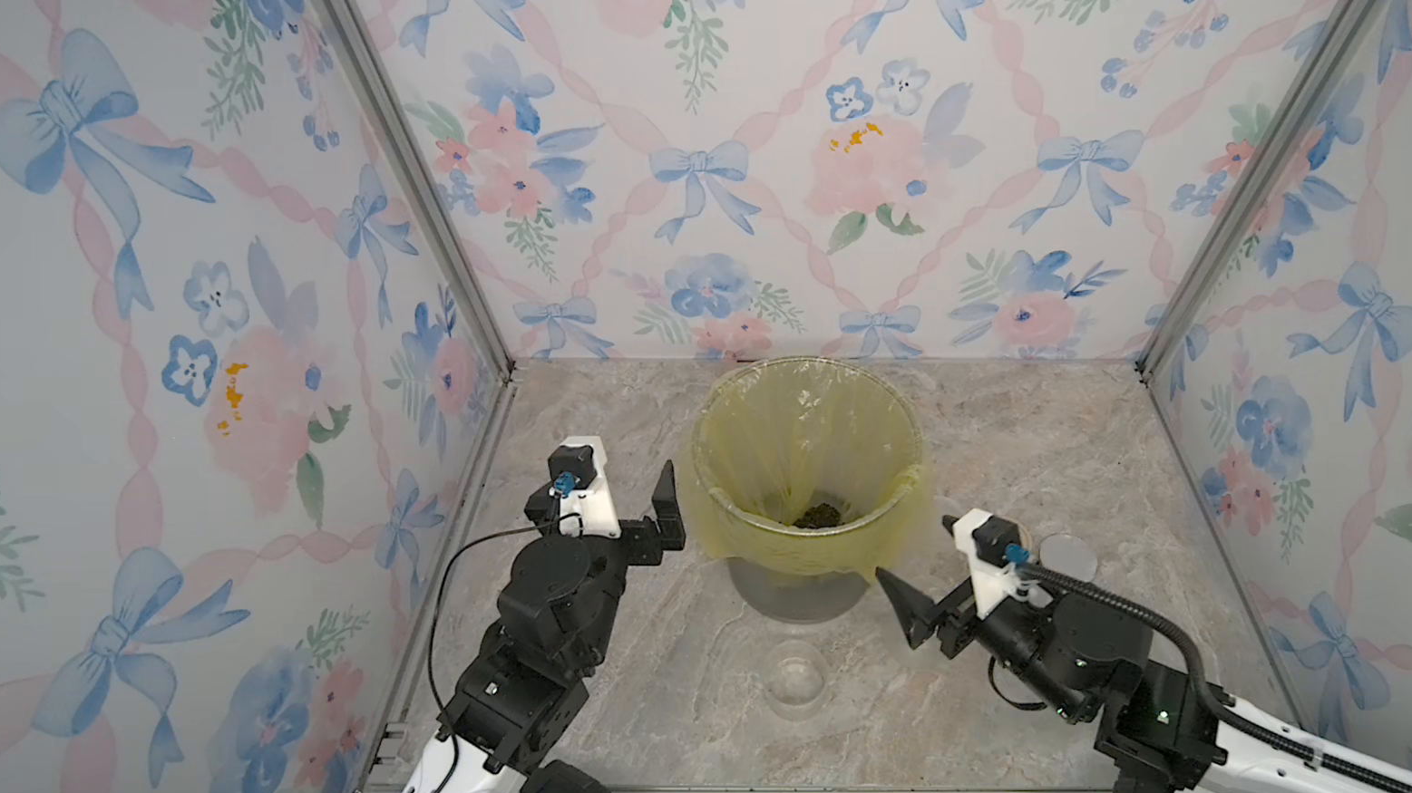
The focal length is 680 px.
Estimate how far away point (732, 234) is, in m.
1.07
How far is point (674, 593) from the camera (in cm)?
95.3
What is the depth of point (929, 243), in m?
1.08
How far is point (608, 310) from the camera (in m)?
1.18
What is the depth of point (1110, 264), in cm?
111.5
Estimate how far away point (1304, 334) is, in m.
0.91
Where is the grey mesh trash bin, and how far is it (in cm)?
(798, 597), 95.1 cm
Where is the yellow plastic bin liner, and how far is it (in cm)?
(832, 449), 89.6 cm
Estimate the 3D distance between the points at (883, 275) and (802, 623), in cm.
58.2
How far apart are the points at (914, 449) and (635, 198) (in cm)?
58.7
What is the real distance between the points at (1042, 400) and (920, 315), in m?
0.26
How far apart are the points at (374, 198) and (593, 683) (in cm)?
70.5
